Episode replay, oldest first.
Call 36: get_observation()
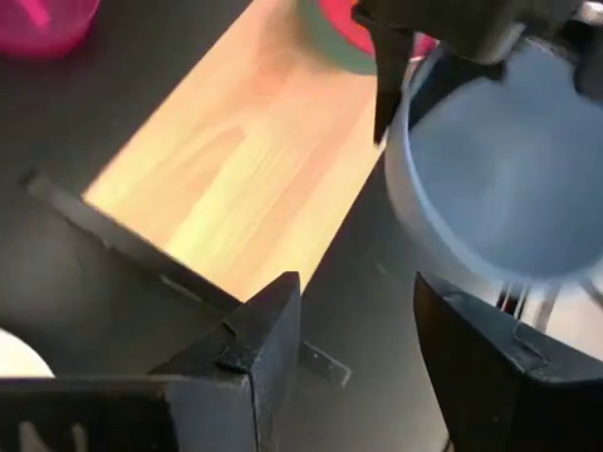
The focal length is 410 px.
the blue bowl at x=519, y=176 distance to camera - 0.267 m
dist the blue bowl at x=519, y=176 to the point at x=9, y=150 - 0.396 m
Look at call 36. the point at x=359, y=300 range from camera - 0.459 m
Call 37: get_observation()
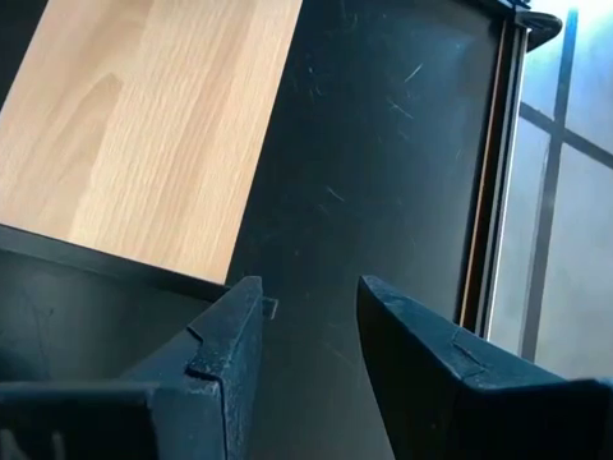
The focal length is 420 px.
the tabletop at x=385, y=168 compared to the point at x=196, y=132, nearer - the point at x=196, y=132
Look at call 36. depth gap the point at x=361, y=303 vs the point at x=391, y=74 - 0.263 m
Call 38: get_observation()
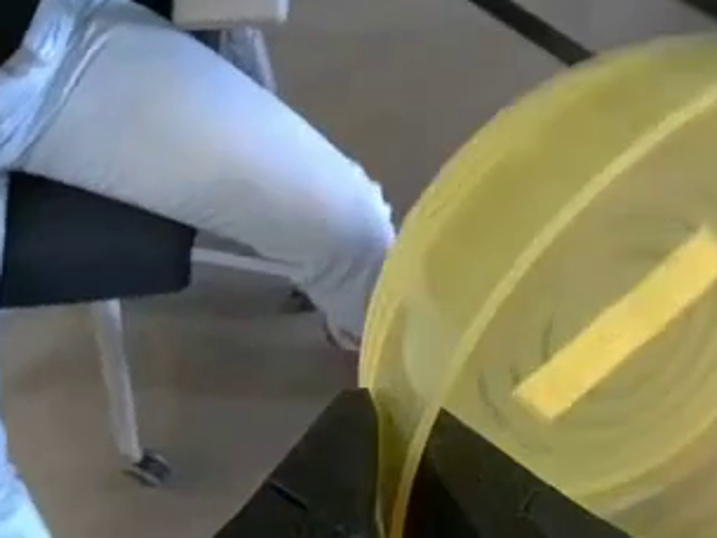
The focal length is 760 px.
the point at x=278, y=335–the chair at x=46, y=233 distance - 0.553 m
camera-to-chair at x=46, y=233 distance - 0.818 m
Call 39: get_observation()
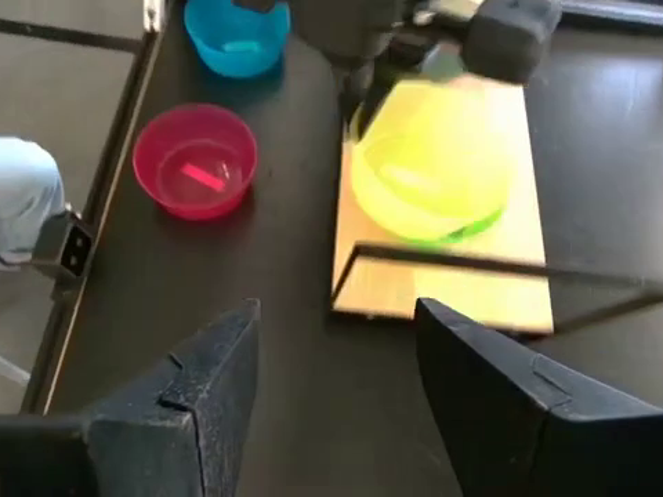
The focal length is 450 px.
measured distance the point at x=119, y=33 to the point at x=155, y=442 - 1.818 m
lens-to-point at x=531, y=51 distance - 0.228 m
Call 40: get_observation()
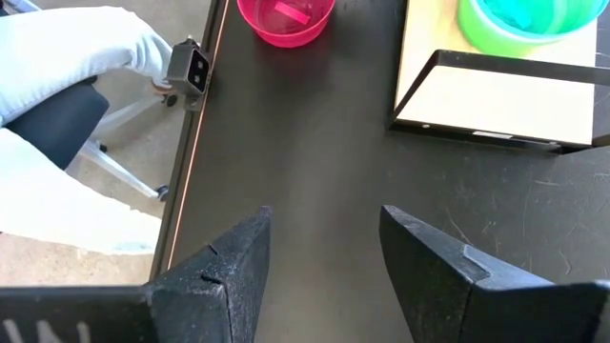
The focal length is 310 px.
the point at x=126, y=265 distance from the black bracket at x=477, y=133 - 1.281 m
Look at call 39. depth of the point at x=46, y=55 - 1.454 m
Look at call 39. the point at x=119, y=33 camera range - 1.523 m
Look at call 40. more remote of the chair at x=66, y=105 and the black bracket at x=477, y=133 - the chair
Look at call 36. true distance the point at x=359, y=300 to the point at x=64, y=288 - 0.286 m
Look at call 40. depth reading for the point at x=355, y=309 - 0.344 m
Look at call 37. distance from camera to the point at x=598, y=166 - 2.110 m
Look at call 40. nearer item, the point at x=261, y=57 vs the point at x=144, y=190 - the point at x=261, y=57
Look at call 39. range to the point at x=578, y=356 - 0.438 m
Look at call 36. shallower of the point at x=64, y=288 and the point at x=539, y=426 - the point at x=539, y=426
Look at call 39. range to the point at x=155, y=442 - 0.047 m
